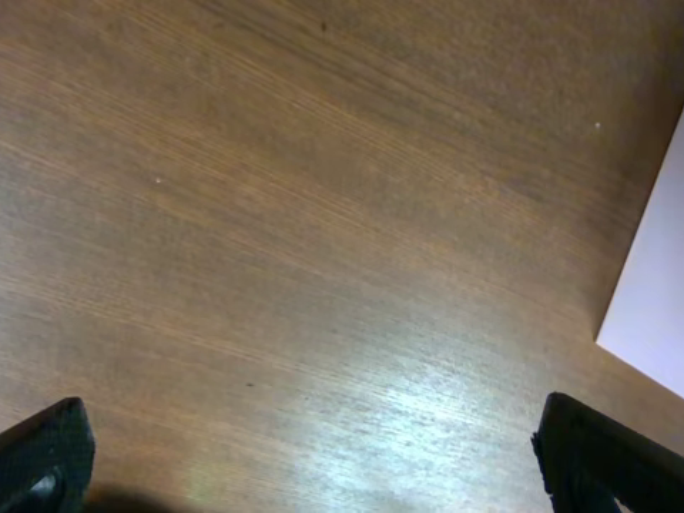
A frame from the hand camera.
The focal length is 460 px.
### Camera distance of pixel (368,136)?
27.2 cm

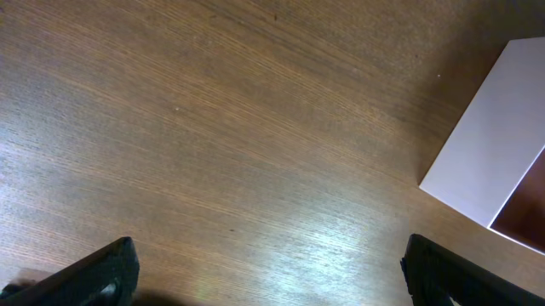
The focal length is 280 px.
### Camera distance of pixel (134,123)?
25.3 cm

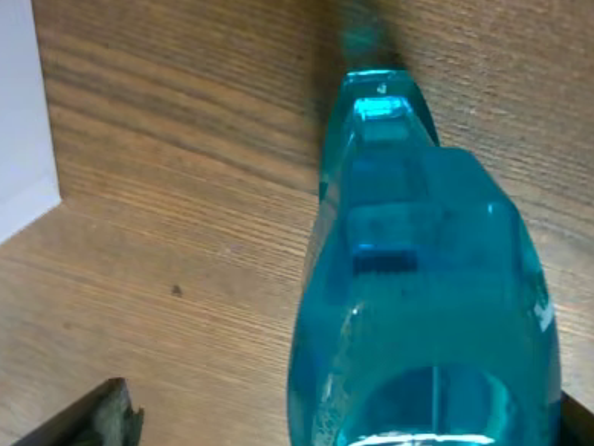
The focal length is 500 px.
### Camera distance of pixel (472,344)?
6.2 cm

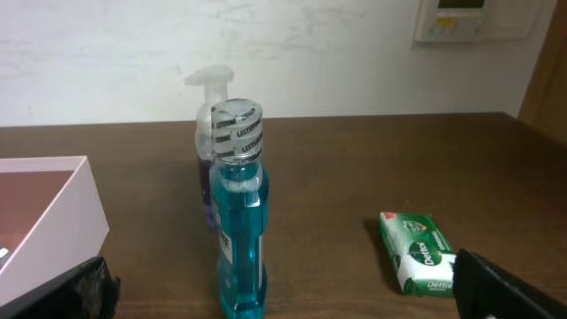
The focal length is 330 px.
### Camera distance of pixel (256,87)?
60.8 cm

